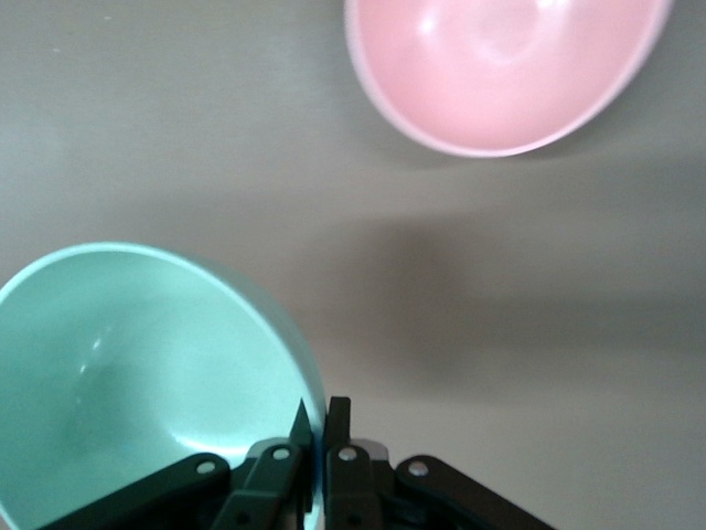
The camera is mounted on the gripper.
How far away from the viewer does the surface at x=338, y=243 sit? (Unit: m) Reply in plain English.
Looks like 0.303 m.
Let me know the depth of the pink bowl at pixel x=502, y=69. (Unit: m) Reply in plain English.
0.230 m, roughly.
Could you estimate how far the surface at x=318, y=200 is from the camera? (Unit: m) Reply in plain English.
The depth is 0.297 m.
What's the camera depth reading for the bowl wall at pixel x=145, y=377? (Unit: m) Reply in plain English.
I'd say 0.183 m.
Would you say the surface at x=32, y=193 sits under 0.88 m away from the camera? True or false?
True.
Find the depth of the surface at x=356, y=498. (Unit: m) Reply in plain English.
Looks like 0.092 m.
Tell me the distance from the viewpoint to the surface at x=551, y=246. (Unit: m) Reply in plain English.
Looks like 0.264 m.
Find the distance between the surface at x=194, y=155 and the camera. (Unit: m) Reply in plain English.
0.312 m from the camera.
